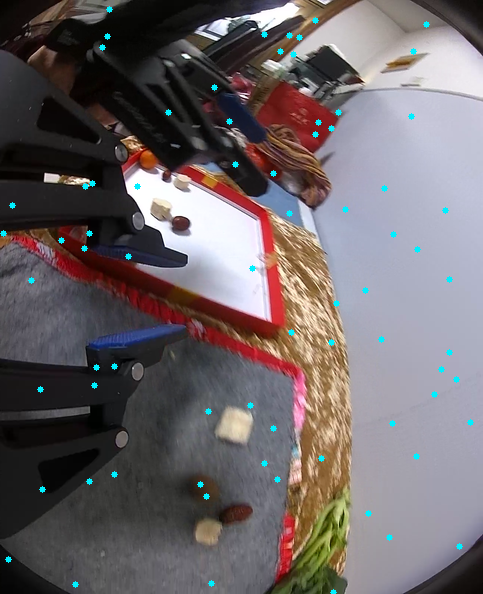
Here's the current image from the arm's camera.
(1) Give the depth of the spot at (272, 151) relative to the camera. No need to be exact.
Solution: ~637 mm
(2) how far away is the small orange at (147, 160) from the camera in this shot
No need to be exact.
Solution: ~320 mm
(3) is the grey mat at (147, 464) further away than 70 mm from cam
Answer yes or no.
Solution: yes
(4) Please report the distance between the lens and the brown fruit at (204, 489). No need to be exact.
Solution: ~134 mm
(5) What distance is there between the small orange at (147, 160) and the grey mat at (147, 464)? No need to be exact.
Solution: ~412 mm
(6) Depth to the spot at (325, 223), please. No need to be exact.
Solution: ~637 mm
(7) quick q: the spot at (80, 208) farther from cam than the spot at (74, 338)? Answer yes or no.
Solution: no
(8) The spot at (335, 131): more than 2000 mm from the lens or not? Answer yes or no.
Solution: no
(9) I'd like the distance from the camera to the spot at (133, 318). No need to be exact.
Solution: ~186 mm
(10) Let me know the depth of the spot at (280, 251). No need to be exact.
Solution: ~422 mm
